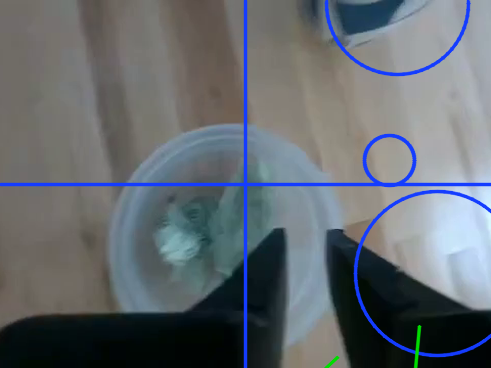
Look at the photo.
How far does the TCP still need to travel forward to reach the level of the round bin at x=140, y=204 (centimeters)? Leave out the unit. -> 3.1
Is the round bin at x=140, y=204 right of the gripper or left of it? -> left
